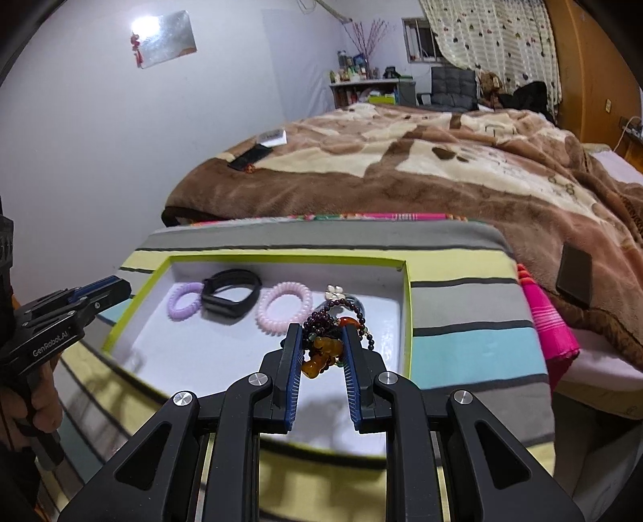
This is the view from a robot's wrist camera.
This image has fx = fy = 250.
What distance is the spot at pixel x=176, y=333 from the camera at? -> 21.8 cm or so.
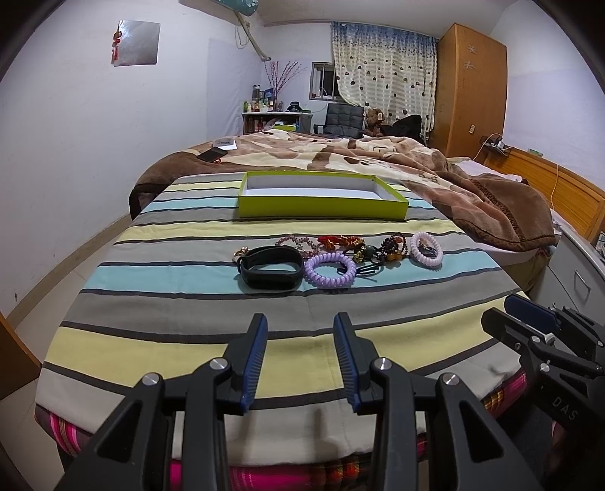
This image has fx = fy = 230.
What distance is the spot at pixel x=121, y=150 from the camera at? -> 106.7 cm or so.
